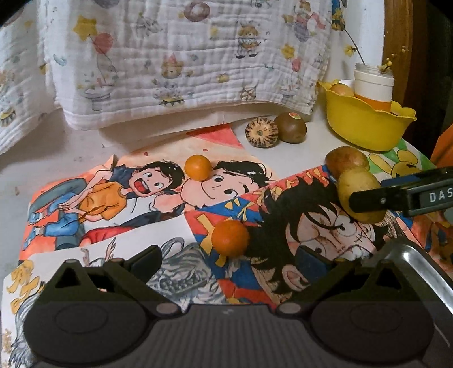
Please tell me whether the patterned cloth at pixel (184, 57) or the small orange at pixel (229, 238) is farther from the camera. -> patterned cloth
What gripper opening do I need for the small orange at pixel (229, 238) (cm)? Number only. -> 3.3
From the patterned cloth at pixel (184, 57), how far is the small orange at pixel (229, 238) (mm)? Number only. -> 233
